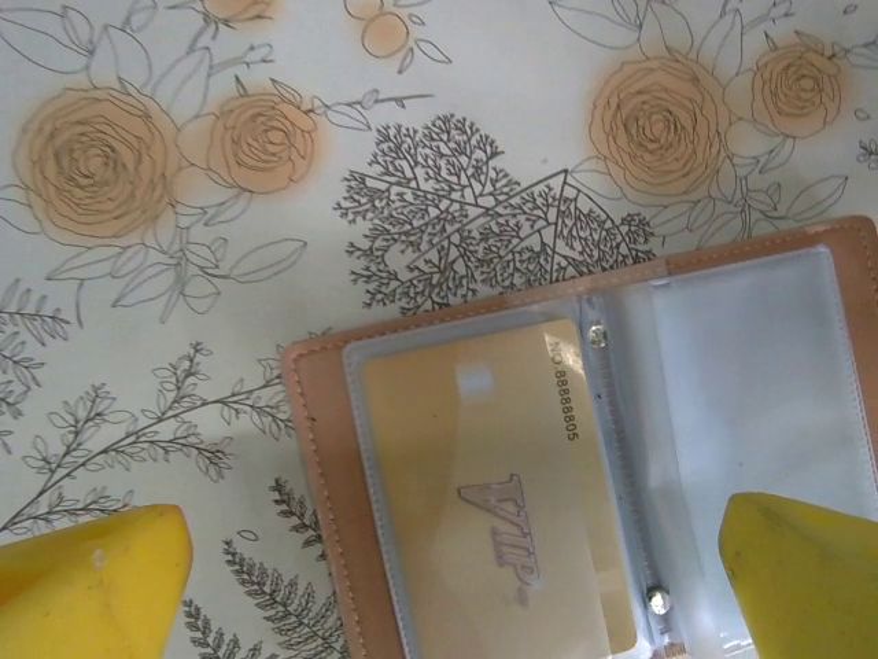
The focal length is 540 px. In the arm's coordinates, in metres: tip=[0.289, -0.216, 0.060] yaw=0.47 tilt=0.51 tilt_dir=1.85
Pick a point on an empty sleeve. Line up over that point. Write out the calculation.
Empty sleeve: at (755, 372)
Going straight down, the gripper lands at: (437, 478)
Gap right in the picture ≈ 0.085 m
Gap up in the picture ≈ 0.024 m
Picture right, in the arm's axes = (cos(yaw), sin(yaw)) = (cos(0.47), sin(0.47)) = (0.892, 0.453)
Picture up, in the arm's axes = (-sin(yaw), cos(yaw)) = (-0.453, 0.892)
Move = gap right × picture right + gap up × picture up = 0.085 × (0.892, 0.453) + 0.024 × (-0.453, 0.892) = (0.065, 0.060) m
Goal = tip + move = (0.289, -0.216) + (0.065, 0.060) = (0.354, -0.156) m
Distance to move = √(0.065² + 0.060²) = 0.088 m
Lined up to begin with (within 0.02 m)? 0.088 ≥ 0.02, so no
